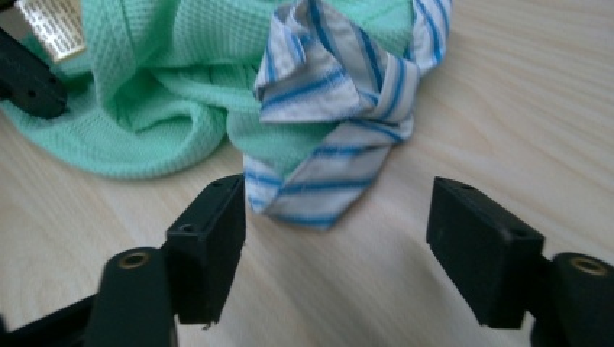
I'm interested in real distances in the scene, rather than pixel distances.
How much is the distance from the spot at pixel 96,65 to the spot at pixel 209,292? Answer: 121 millimeters.
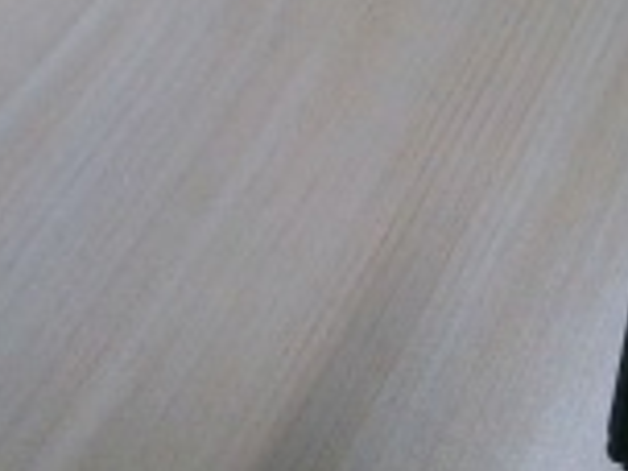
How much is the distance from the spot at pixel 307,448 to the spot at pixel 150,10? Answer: 89 millimeters.
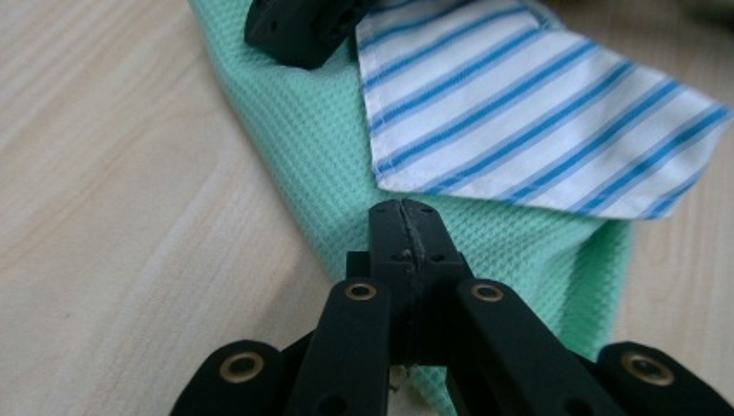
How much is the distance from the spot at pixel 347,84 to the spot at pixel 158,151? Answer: 67 millimeters.
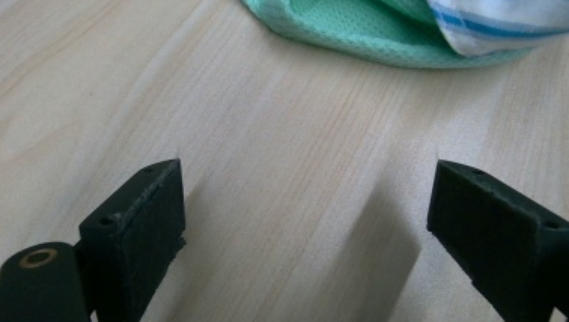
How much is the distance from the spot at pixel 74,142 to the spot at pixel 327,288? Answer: 97 millimeters.
